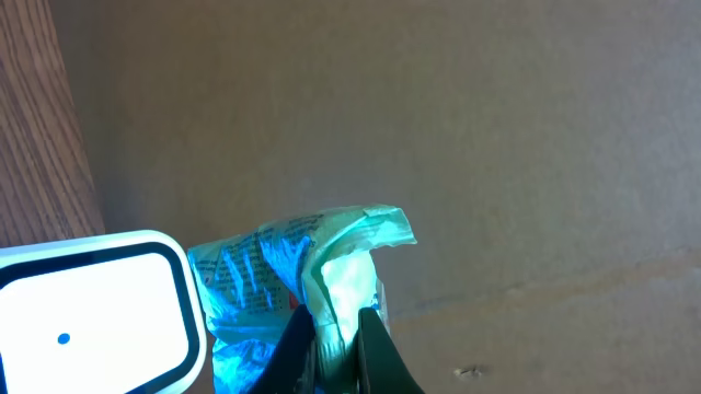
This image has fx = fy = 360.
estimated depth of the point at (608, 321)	203mm.
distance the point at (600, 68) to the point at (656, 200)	83mm.
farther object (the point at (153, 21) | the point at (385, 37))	The point at (153, 21).
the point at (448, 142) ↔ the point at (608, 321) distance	139mm.
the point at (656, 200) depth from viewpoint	200mm.
